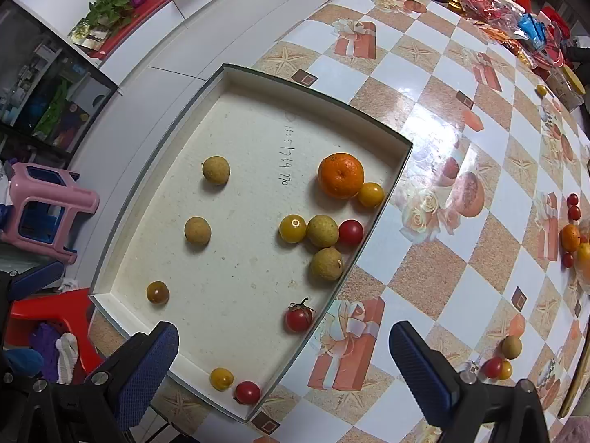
Q1. Say how far the checkered bench @ 472,268 is from the mandarin @ 341,175. Answer in centimeters. Leave out the unit.
A1. 16.3

Q2. how wide would u say the mandarin @ 341,175 is
Answer in centimeters. Leave out the unit.
A2. 3.8

